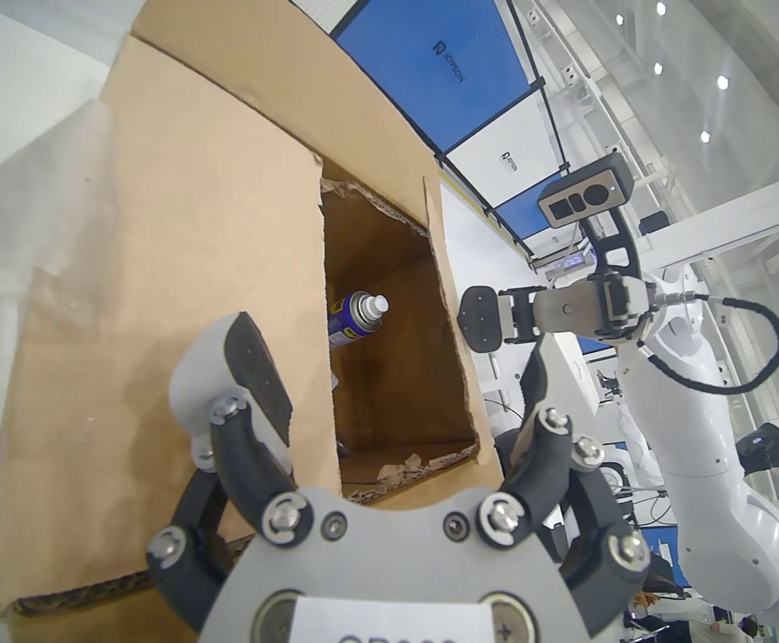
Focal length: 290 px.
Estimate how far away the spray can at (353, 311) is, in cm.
29.0
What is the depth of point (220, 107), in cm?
15.2
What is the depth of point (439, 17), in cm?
180.7
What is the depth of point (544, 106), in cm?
260.4
